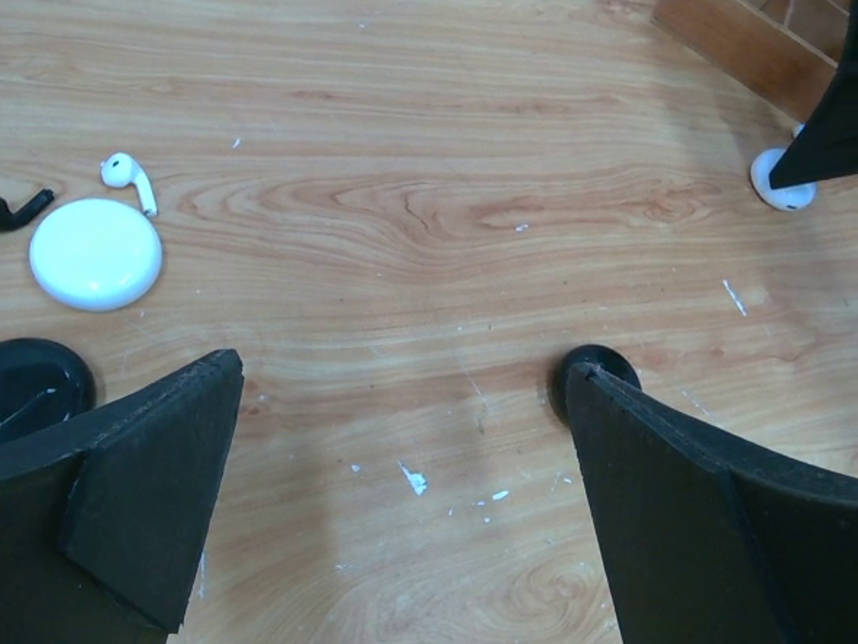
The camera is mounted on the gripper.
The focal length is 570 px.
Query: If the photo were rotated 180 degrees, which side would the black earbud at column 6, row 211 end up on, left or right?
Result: Right.
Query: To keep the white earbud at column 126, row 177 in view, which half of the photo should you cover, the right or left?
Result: Right.
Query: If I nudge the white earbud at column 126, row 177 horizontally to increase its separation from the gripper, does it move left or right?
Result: Left.
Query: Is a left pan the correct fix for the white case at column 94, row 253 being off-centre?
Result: Yes.
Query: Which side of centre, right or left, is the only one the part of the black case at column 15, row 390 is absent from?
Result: Right.
